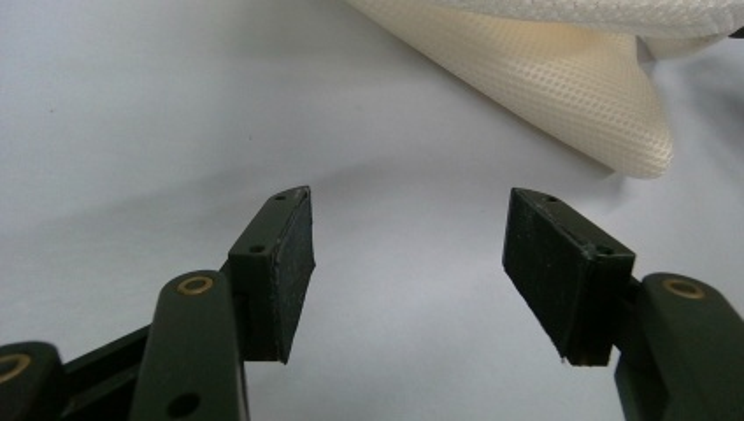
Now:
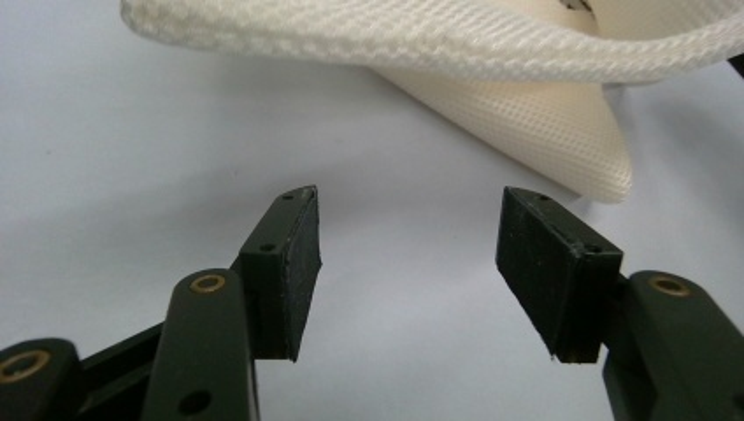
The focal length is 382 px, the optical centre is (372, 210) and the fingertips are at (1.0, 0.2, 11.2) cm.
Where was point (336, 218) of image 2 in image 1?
[345, 197]
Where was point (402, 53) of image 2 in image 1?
out of view
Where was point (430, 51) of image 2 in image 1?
out of view
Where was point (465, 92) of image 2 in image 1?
[492, 56]
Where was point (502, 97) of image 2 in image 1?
[532, 61]
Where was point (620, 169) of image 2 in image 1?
[660, 140]
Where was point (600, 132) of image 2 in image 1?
[639, 100]
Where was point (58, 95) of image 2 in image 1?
[62, 52]
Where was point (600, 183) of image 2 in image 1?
[638, 155]
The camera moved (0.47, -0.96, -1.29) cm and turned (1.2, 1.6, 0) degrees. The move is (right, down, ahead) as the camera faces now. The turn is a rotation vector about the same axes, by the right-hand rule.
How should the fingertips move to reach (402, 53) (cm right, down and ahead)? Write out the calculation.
Same point in image 1: out of view, so can't triangulate
Depth by eye ≈ 14.0 cm
Right of the camera = (x - centre x) · depth / focal length = (402 - 372) · 14.0 / 382 = 1.1 cm
Down from the camera = (y - centre y) · depth / focal length = (53 - 210) · 14.0 / 382 = -5.8 cm
From the fingertips = (right, down, depth) - fingertips = (1.1, -5.8, 14.0) - (1.0, 0.2, 11.2) = (0.1, -6.0, 2.8) cm
Is that point where the fingertips would close? no
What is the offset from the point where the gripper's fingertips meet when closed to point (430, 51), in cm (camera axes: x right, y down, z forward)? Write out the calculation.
Same point in image 1: out of view, so can't triangulate
Depth by eye ≈ 14.4 cm
Right of the camera = (x - centre x) · depth / focal length = (430 - 372) · 14.4 / 382 = 2.2 cm
Down from the camera = (y - centre y) · depth / focal length = (51 - 210) · 14.4 / 382 = -6.0 cm
From the fingertips = (right, down, depth) - fingertips = (2.2, -6.0, 14.4) - (1.0, 0.2, 11.2) = (1.2, -6.2, 3.2) cm
Is that point where the fingertips would close? no
